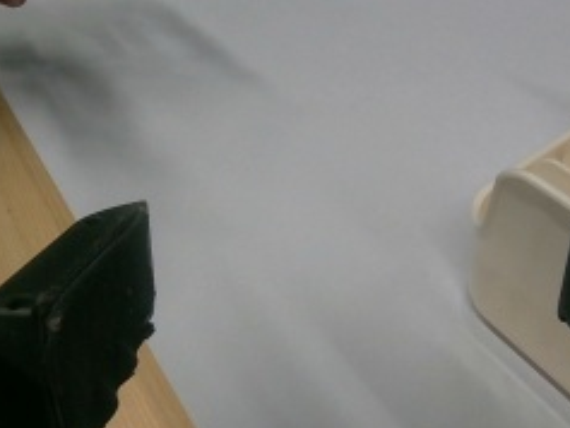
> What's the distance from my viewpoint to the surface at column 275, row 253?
25.0 cm
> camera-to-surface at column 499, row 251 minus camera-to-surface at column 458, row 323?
-4.2 cm
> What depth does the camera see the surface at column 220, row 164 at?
29.8 cm
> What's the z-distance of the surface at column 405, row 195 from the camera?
26.8 cm
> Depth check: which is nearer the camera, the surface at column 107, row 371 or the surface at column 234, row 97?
The surface at column 107, row 371
